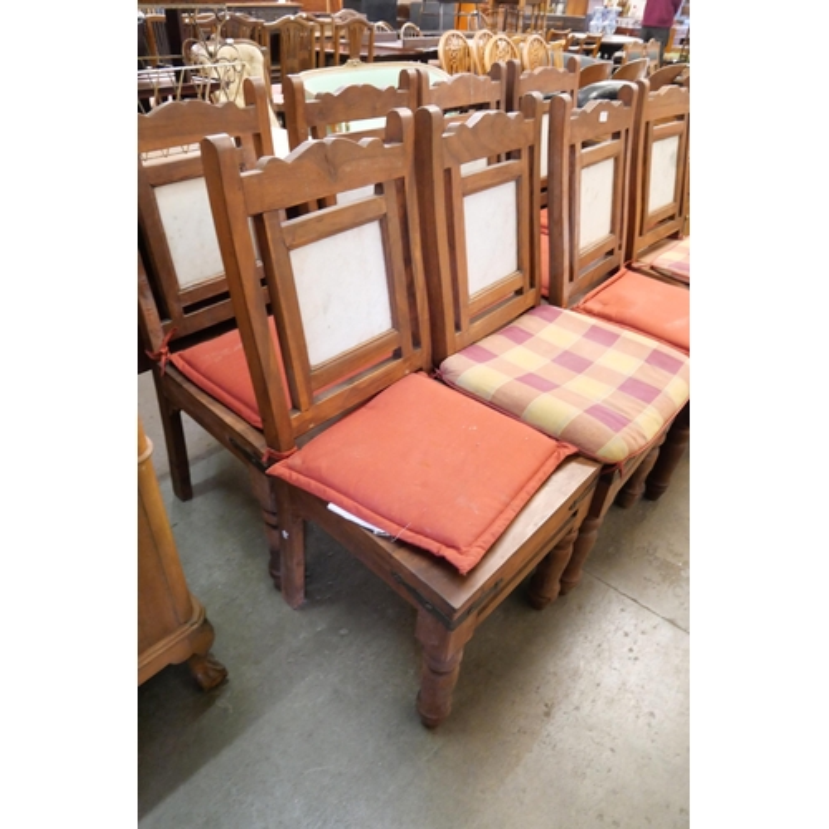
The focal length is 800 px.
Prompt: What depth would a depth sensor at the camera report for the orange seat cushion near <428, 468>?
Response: 1.35 m

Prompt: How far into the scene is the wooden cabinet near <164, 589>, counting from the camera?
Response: 1.30 m

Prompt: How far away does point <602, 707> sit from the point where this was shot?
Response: 1.53 m

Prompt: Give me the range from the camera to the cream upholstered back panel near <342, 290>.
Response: 1.43 m

